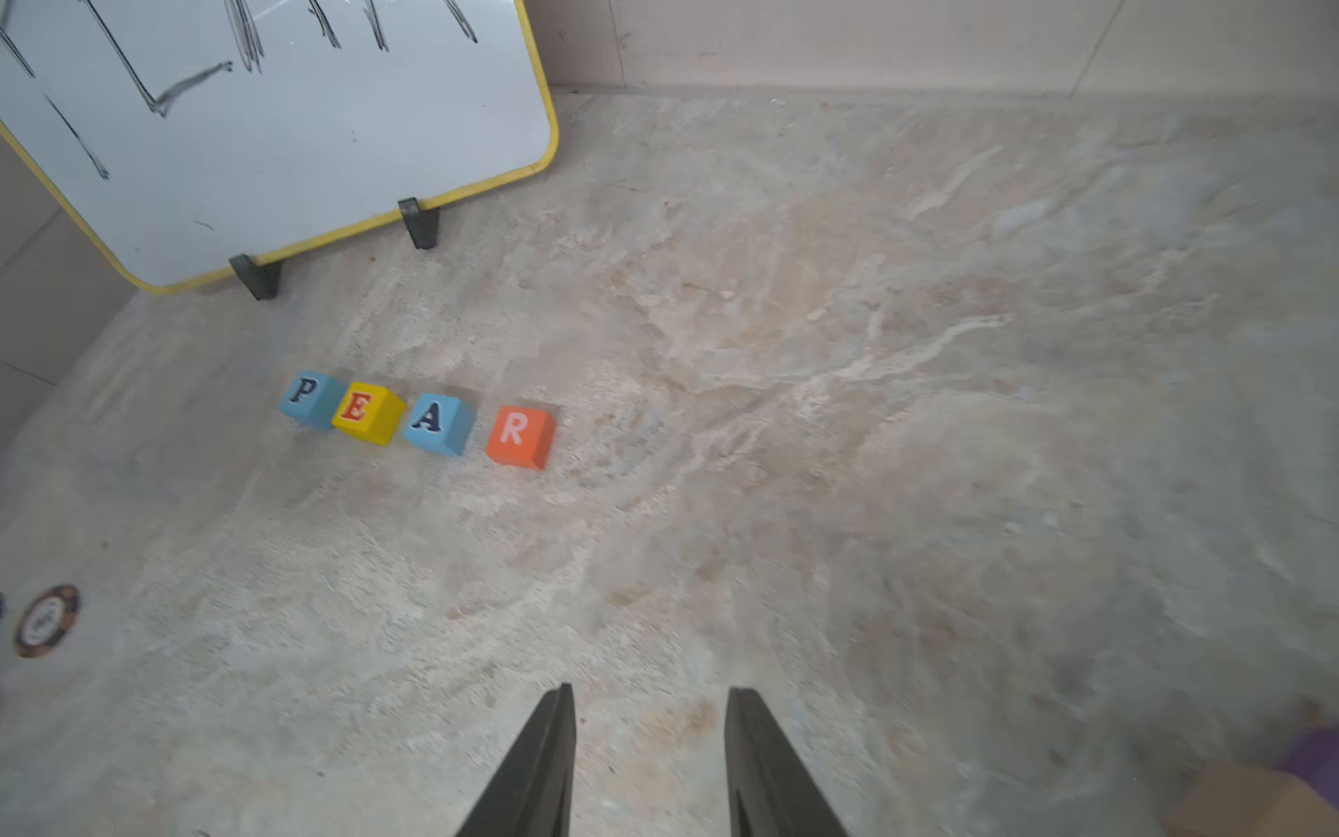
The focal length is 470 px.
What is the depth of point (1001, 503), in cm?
21.6
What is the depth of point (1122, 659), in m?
0.186
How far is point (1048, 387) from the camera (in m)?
0.232
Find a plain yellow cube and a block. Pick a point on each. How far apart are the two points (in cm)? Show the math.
Plain yellow cube: pixel (369, 411), depth ≈ 29.5 cm
Block: pixel (523, 431), depth ≈ 27.1 cm
Offset in the image plane ≈ 10.3 cm
Depth offset = 29.5 − 27.1 = 2.4 cm
Distance = √(offset in the image plane² + depth offset²) = √(10.3² + 2.4²) = 10.6 cm
